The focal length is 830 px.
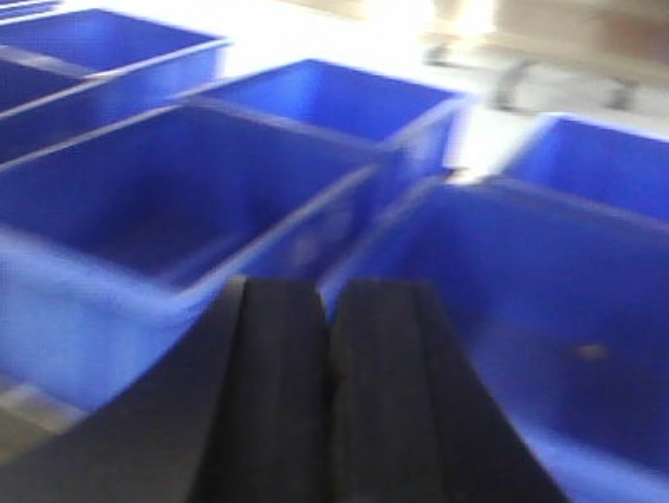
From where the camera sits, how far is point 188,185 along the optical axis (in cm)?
127.9

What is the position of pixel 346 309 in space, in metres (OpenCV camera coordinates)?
(0.002, 0.008, 0.119)

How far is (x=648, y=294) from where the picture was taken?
108.4 cm

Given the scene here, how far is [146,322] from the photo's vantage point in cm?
74.7

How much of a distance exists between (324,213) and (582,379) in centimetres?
39.2

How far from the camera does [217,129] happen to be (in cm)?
123.2

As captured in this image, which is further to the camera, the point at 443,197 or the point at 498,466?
the point at 443,197

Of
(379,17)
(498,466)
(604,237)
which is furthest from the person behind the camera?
(604,237)

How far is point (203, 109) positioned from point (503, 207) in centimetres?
46.3

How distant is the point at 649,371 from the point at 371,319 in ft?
3.48

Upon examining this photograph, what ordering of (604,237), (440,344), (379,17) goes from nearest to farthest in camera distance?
(440,344) → (379,17) → (604,237)

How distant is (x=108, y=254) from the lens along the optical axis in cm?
116.2

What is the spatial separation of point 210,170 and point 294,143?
0.17 meters

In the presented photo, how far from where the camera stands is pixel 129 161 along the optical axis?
3.870 feet

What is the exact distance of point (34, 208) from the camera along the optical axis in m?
1.02

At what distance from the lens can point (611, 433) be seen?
99.0cm

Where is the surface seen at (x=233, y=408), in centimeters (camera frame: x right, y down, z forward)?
(-1.2, 1.8, 9.8)

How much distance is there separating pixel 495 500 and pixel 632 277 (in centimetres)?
106.8

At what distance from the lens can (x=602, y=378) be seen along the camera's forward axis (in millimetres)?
1080

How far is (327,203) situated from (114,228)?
0.37 meters

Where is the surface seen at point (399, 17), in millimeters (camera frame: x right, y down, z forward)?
(40, -141, 491)

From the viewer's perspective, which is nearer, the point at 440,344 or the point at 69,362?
the point at 440,344
